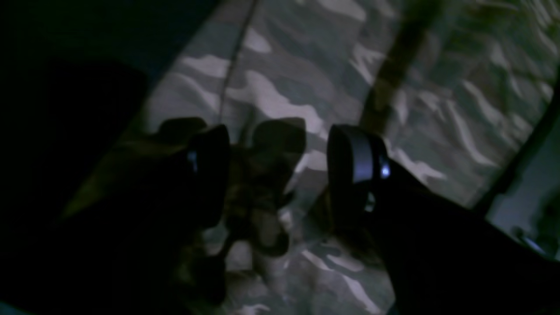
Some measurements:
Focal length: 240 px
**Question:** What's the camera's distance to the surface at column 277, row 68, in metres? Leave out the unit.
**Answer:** 0.153

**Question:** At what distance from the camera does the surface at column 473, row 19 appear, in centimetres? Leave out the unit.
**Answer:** 18.5

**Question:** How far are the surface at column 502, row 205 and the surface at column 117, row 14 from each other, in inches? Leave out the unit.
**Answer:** 13.7

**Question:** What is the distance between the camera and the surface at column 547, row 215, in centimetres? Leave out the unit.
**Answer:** 25.5

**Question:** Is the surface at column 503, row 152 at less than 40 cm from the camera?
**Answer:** yes

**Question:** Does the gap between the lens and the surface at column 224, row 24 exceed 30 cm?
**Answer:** no

